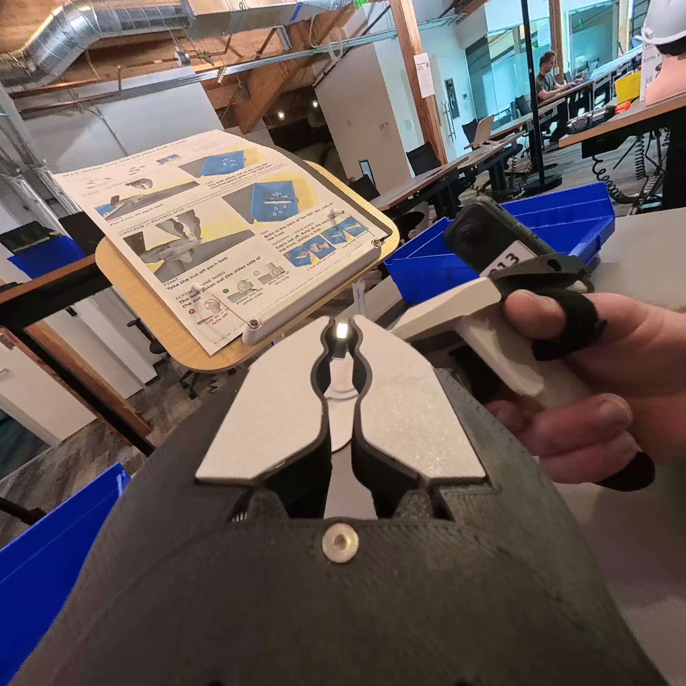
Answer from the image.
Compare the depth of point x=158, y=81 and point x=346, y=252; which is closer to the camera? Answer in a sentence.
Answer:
The closer one is point x=346, y=252.
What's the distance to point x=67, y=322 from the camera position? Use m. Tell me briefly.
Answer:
2.98 m or so.
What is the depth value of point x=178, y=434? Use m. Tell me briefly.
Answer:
Roughly 0.07 m.
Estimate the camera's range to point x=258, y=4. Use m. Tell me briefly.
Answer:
2.65 m.
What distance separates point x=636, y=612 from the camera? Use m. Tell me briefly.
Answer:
About 0.16 m.
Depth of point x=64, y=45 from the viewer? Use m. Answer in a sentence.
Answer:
The depth is 2.17 m.
